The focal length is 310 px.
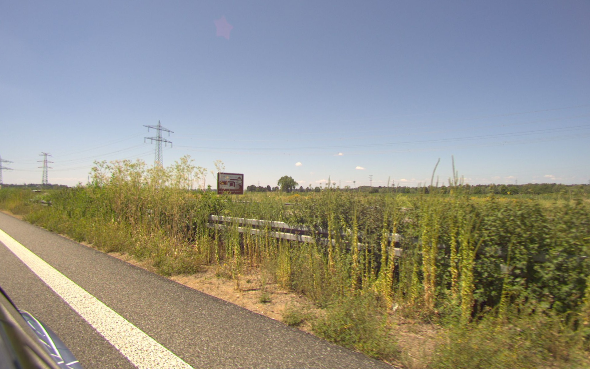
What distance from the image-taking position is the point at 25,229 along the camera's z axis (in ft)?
37.4

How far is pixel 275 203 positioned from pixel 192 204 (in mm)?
2312

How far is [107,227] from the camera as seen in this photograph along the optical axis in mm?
9660

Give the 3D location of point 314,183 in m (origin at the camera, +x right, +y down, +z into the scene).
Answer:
(0.44, -0.01, 5.53)

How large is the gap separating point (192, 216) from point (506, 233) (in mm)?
6066

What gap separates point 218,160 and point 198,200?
107cm

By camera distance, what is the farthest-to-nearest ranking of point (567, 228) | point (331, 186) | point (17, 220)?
1. point (17, 220)
2. point (331, 186)
3. point (567, 228)

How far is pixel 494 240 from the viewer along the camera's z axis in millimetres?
3222

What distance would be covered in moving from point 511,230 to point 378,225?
1550 mm

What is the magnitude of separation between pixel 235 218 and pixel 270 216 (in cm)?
161

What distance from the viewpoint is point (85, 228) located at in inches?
376

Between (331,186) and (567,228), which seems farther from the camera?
(331,186)

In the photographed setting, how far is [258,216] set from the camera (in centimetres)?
627

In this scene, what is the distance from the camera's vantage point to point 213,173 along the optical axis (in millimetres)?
7502

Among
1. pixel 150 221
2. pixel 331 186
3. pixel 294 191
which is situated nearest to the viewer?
pixel 331 186

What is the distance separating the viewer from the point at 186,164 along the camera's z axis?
6.96m

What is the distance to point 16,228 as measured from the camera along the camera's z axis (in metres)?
11.9

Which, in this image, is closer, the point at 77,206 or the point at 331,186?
the point at 331,186

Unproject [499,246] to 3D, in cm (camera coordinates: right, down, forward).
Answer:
(231, 67, 339)

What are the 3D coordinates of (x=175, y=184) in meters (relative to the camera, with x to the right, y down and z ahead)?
(-2.68, 0.02, 7.16)

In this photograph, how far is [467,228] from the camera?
3337mm

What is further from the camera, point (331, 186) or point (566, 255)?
point (331, 186)

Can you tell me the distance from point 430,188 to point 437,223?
40 cm
